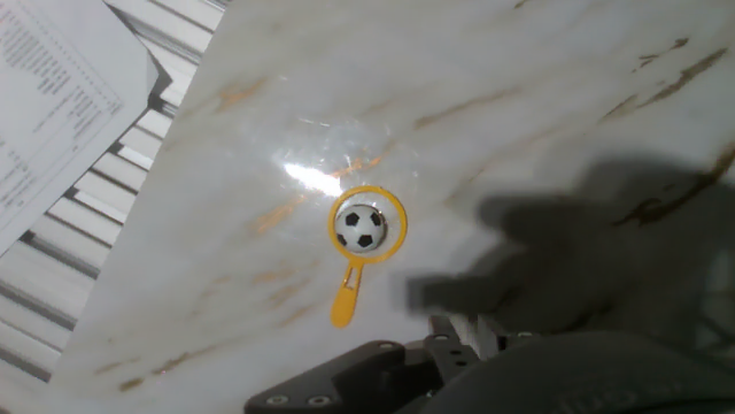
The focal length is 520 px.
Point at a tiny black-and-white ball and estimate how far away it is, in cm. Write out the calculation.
Pixel: (361, 228)
Opposite edges: (335, 228), (386, 228)
Size in pixels = 386 - 335 = 51 px
Real size ≈ 3.6 cm
Distance = focal length · real size / size in pixels = 520 · 3.6 / 51 = 36.7 cm
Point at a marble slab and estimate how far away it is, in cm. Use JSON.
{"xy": [532, 113], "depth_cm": 39.3}
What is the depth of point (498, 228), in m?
0.40
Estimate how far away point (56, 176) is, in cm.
40.1
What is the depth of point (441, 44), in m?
0.39
